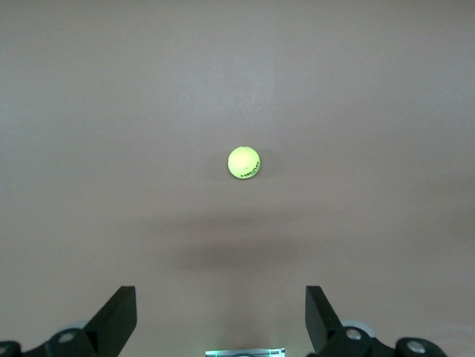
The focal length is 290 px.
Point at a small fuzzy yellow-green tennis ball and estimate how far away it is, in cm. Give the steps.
Location: (243, 161)
Edges: (228, 162), (260, 162)
Apparent size = 260 - 228 = 32 px
Actual size ≈ 6.5 cm
Depth = focal length × actual size / apparent size = 290 × 6.5 / 32 = 58.9 cm
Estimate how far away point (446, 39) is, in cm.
59.8
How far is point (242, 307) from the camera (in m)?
0.677
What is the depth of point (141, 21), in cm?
58.9
